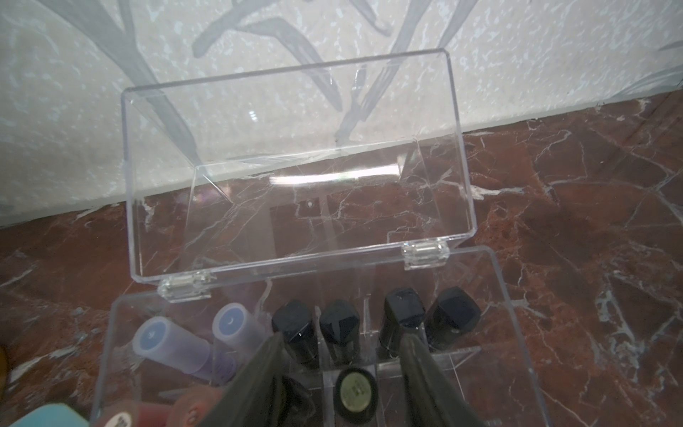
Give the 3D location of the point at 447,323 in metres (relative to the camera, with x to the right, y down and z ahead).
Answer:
(0.053, 0.051, 0.118)

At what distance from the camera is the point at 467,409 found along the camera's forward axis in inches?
2.36

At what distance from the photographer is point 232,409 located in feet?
0.200

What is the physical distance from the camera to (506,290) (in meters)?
0.194

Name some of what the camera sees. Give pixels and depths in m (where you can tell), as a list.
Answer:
- raised lid (289, 166)
- organizer (509, 332): 0.180 m
- worktop (591, 258): 0.211 m
- gold-ended lipstick (356, 388)

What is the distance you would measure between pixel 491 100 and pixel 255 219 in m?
0.377

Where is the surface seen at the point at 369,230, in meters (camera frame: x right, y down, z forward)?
(0.030, 0.017, 0.246)

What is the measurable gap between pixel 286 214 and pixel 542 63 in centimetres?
40.9

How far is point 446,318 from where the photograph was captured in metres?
0.117

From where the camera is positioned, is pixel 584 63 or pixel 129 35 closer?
pixel 129 35

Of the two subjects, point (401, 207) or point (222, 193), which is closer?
point (401, 207)

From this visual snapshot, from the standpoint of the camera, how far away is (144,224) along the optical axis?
0.274m

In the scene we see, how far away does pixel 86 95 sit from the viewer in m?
0.255

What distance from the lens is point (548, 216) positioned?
241mm

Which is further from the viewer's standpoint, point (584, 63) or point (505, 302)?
point (584, 63)

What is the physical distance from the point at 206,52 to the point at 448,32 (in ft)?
0.912

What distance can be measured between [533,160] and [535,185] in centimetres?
4.4

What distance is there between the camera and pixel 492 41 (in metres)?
0.307
